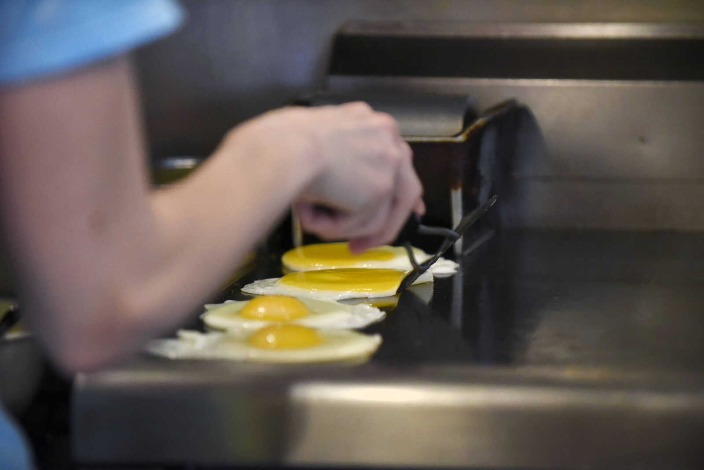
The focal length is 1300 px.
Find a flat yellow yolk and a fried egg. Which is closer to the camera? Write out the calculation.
Flat yellow yolk: at (346, 279), depth ≈ 82.5 cm
Fried egg: at (271, 344), depth ≈ 68.9 cm
Depths: 68.9 < 82.5
Answer: fried egg
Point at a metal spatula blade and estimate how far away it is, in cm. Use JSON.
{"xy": [444, 244], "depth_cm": 84.8}
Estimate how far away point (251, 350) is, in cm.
68.5
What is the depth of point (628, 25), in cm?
109.8
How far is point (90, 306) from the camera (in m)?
0.516
